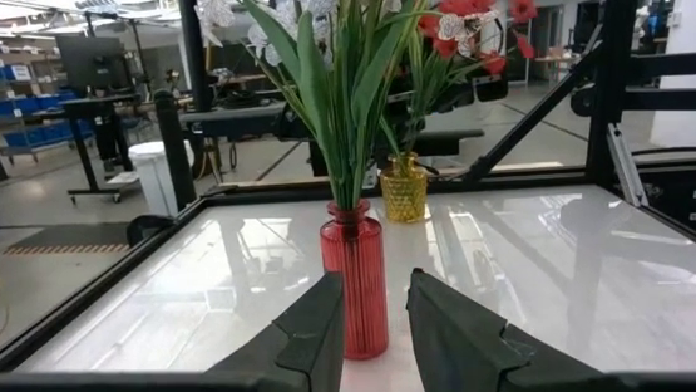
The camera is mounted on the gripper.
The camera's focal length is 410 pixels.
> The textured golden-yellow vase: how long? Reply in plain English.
The real-world length of the textured golden-yellow vase comes to approximately 0.104 m.
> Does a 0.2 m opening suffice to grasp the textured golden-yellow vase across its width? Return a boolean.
true
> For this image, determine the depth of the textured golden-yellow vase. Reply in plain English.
The range from the camera to the textured golden-yellow vase is 0.607 m.
